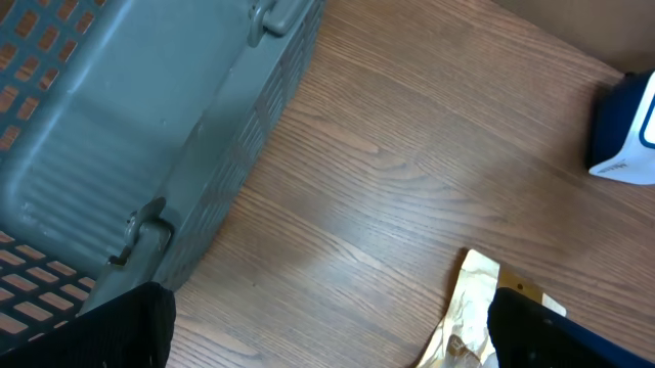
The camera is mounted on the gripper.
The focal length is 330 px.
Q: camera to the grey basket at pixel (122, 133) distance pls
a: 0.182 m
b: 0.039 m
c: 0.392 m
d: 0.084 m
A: c
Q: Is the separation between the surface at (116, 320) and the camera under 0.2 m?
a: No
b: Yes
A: b
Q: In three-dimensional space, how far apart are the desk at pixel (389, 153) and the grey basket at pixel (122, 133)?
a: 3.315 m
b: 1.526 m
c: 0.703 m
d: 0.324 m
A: d
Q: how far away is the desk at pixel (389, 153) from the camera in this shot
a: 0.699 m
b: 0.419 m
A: b
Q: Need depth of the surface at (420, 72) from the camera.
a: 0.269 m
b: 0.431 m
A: b
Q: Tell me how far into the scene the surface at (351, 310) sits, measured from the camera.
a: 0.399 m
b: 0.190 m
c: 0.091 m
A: a
